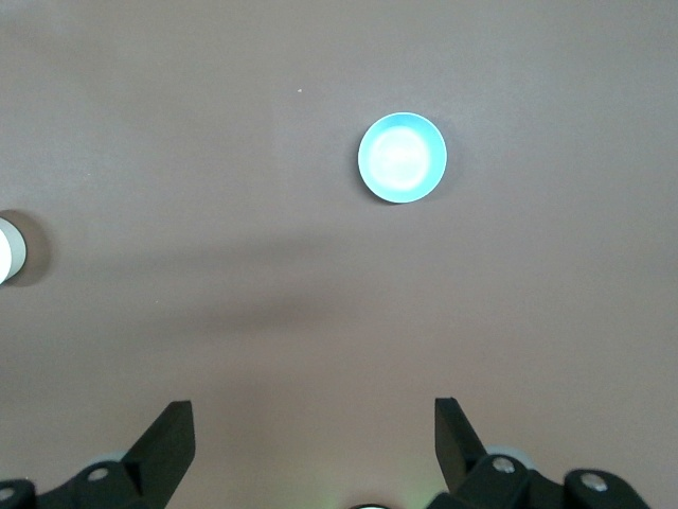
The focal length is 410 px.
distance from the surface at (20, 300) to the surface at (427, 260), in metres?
0.652

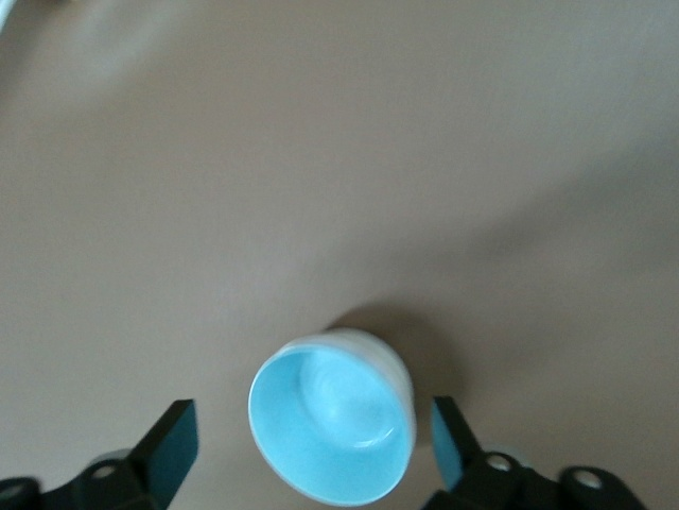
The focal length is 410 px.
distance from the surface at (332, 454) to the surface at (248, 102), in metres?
0.272

